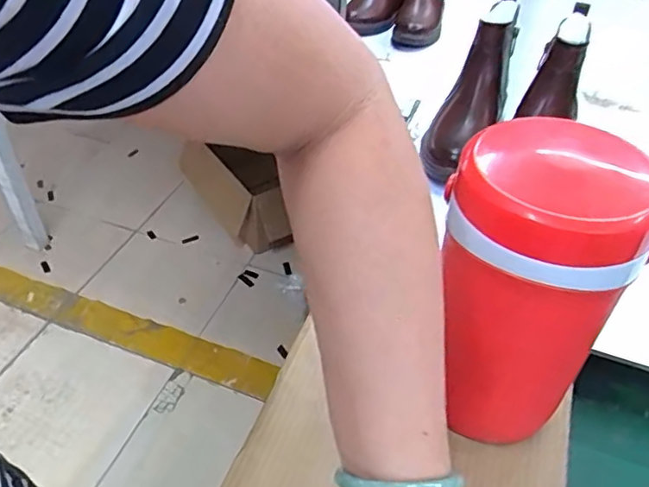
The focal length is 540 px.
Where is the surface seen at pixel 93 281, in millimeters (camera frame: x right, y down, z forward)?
(-711, 116, 1633)

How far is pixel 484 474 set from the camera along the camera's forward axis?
436mm

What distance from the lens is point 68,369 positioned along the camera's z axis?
1339 millimetres

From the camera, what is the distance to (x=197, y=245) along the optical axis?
170.4 centimetres

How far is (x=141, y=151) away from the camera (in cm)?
197.8

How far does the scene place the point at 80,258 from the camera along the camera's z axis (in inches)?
66.42

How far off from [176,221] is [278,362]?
24.23 inches

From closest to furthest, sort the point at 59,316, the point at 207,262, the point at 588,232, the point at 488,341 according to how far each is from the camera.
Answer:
the point at 588,232 < the point at 488,341 < the point at 59,316 < the point at 207,262

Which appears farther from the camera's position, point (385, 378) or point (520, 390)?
point (520, 390)

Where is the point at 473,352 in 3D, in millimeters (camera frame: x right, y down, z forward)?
(105, 78, 395)

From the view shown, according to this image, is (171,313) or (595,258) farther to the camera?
(171,313)

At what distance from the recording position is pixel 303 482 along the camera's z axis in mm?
423

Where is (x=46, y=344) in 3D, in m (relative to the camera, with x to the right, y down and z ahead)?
(-0.729, 0.263, 1.381)

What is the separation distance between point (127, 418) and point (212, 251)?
577 millimetres

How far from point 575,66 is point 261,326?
1.073 metres

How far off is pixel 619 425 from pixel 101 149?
197.4cm

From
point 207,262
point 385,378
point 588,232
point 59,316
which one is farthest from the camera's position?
point 207,262

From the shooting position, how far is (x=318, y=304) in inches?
10.76

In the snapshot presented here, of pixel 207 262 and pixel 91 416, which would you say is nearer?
pixel 91 416

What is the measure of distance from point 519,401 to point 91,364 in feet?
3.985

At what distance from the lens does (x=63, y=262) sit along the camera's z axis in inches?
65.11

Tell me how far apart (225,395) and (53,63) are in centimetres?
125.5

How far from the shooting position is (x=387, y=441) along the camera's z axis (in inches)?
9.79
